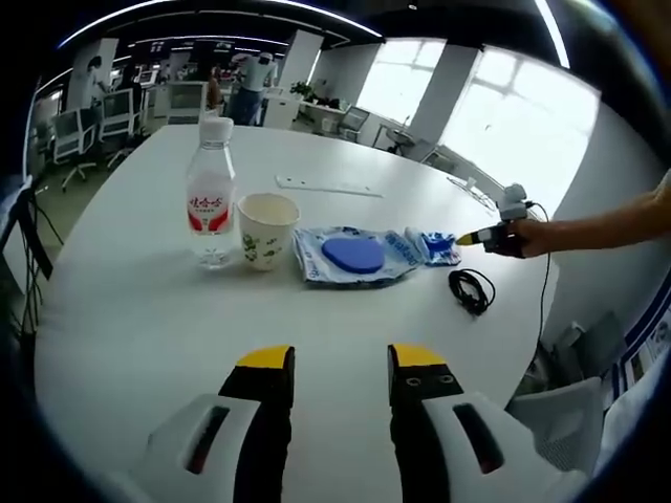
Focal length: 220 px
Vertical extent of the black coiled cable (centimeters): 1.5
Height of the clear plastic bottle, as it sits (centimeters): 17.0
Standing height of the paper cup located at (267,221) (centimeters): 7.8
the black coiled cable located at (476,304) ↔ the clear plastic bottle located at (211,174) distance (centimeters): 44.3
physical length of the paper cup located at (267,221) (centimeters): 9.2
